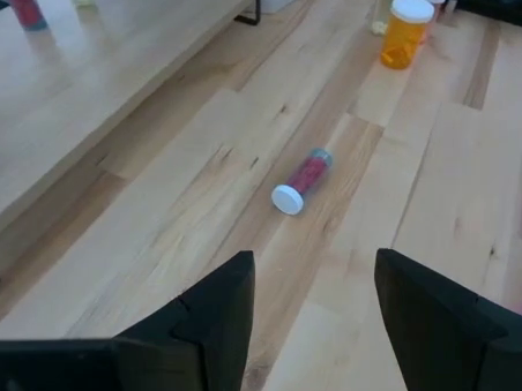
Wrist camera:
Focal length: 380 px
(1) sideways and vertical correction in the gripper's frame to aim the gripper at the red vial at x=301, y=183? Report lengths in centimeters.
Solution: right 0.7, down 3.6
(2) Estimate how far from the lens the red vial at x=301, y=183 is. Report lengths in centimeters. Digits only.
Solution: 30.9
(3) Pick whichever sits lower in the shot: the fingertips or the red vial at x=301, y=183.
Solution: the fingertips
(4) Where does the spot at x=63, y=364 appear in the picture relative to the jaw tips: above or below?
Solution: below
